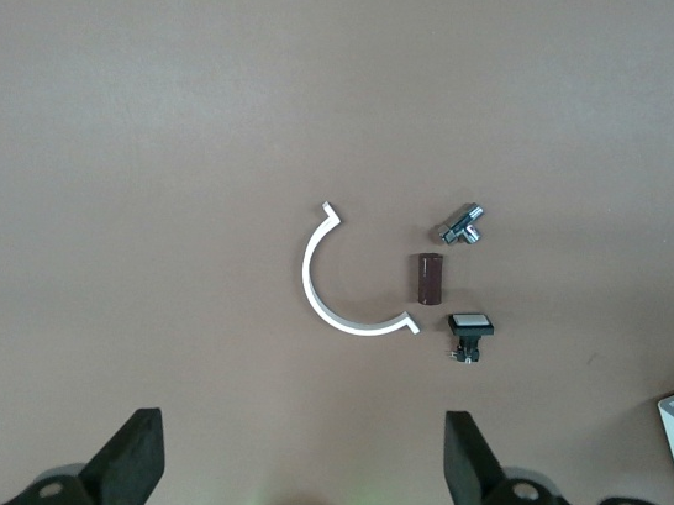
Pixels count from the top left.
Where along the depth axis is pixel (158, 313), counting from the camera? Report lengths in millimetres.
about 620 mm
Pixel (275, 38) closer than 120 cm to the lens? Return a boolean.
true
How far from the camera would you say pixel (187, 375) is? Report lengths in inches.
about 25.1 in
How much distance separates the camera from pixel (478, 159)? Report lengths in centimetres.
about 58.5 cm
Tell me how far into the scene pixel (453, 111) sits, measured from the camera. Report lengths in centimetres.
about 57.3 cm
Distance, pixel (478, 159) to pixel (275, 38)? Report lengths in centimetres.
about 28.0 cm
